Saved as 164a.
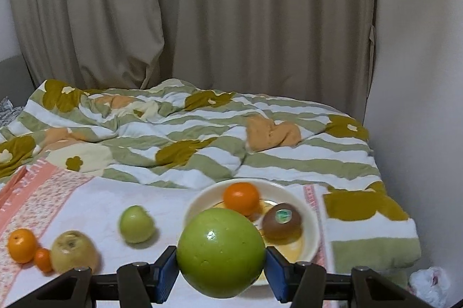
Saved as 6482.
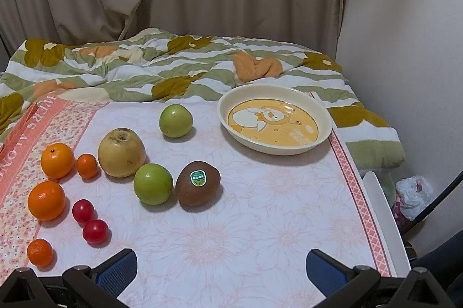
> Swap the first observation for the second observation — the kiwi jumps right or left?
Left
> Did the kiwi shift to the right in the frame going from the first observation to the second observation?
No
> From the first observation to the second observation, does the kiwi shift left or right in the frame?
Left
